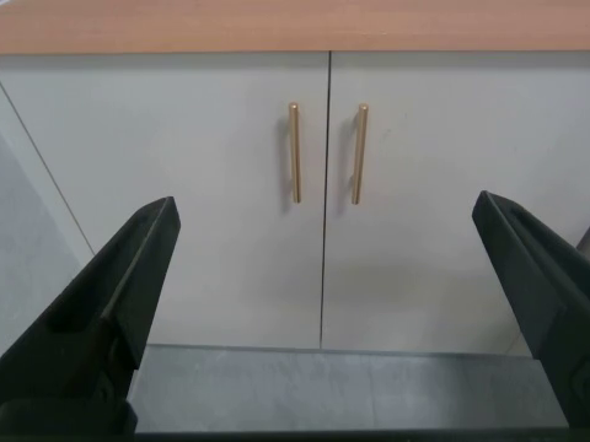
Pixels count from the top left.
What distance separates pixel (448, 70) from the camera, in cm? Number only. 43
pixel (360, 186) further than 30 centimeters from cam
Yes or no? yes
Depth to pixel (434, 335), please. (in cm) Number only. 80
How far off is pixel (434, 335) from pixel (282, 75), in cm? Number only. 61
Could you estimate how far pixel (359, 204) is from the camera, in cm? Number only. 57
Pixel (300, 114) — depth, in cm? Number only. 48
